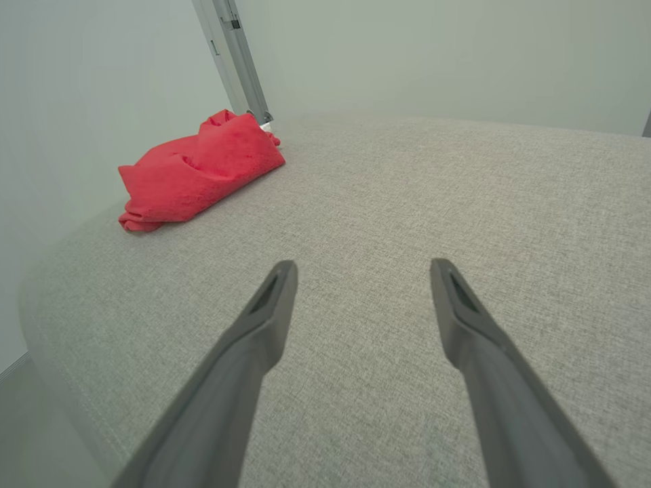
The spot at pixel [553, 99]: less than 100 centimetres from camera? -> Yes
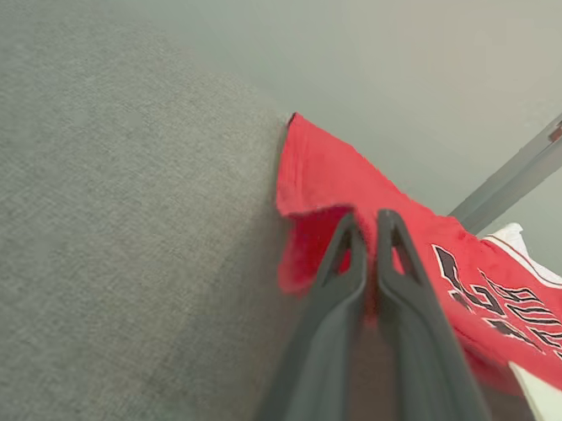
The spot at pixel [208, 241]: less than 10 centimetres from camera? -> No
